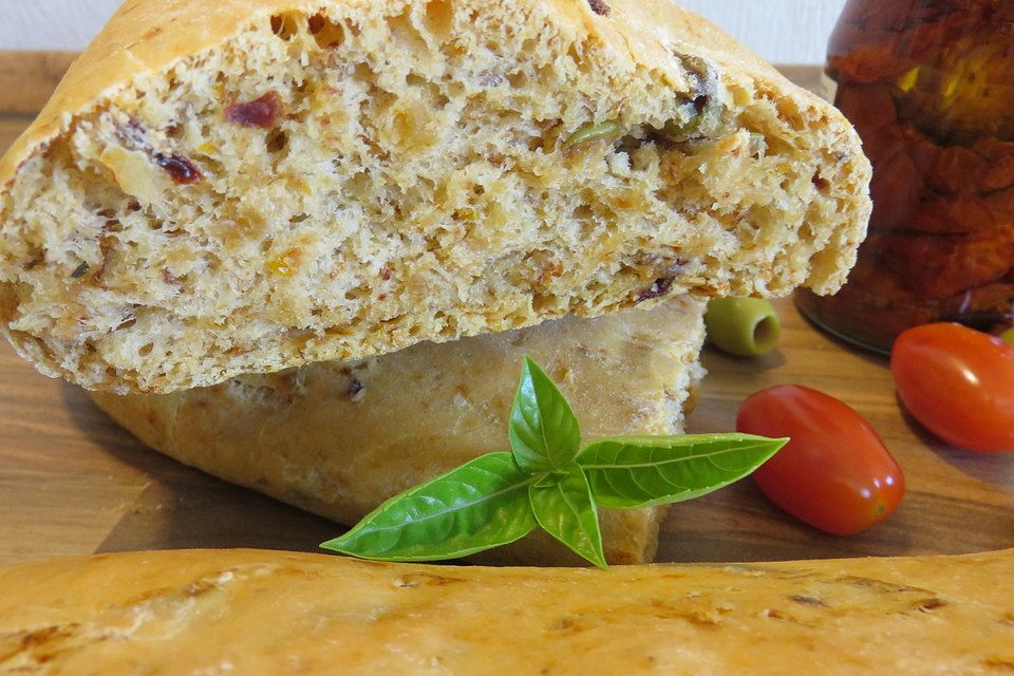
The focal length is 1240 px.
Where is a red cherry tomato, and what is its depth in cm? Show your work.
Location: (823, 459)
Edge pixels: (751, 396), (884, 519)
Apparent size = sqrt((884 - 751)^2 + (519 - 396)^2) = 181 px
True size ≈ 3.1 cm
Distance from the camera = focal length * true size / apparent size = 1240 * 3.1 / 181 = 21.2 cm
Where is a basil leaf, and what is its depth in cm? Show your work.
Location: (448, 514)
Edge pixels: (321, 546), (534, 479)
Apparent size = sqrt((534 - 321)^2 + (546 - 479)^2) = 223 px
True size ≈ 3.2 cm
Distance from the camera = focal length * true size / apparent size = 1240 * 3.2 / 223 = 17.8 cm
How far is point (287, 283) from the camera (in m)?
0.182
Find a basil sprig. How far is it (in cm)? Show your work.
Location: (549, 484)
Edge pixels: (324, 544), (787, 439)
Apparent size = sqrt((787 - 324)^2 + (544 - 439)^2) = 475 px
True size ≈ 6.9 cm
Distance from the camera = focal length * true size / apparent size = 1240 * 6.9 / 475 = 18.0 cm
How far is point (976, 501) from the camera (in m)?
0.216
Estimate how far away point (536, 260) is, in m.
0.196
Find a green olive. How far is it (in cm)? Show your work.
Location: (743, 325)
Edge pixels: (705, 317), (781, 334)
Apparent size = sqrt((781 - 705)^2 + (334 - 317)^2) = 78 px
True size ≈ 1.6 cm
Distance from the camera = focal length * true size / apparent size = 1240 * 1.6 / 78 = 25.4 cm
